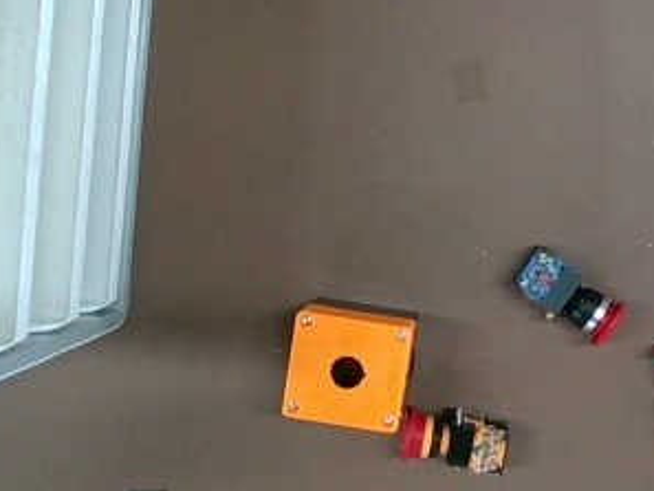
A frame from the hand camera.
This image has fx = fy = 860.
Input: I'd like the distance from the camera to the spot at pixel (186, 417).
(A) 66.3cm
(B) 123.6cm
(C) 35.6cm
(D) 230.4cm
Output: (A)
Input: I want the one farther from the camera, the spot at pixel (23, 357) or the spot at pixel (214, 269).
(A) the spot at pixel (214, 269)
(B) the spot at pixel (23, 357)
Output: (A)
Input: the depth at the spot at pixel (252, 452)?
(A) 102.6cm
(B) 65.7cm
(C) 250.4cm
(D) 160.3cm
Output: (B)
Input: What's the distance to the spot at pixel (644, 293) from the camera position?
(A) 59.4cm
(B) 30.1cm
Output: (A)
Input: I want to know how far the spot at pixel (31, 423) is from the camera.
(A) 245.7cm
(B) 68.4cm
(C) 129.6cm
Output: (B)
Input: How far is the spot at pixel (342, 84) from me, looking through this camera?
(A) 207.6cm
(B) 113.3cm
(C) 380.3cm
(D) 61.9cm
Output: (D)
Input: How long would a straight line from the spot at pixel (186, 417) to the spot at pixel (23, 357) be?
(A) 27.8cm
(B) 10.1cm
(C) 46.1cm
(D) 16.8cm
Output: (D)
